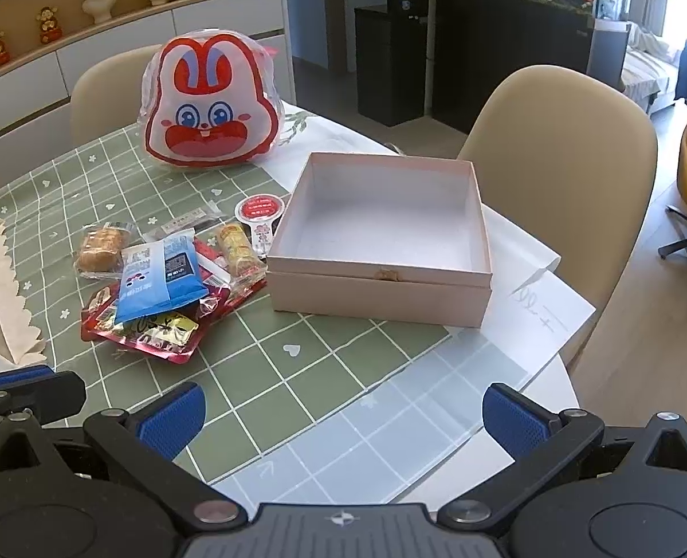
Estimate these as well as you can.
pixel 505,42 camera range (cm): 183.4
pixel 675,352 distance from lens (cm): 124.8
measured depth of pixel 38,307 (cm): 42.3
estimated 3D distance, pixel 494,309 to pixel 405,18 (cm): 225.6
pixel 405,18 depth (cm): 207.3
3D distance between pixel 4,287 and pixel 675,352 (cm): 192.0
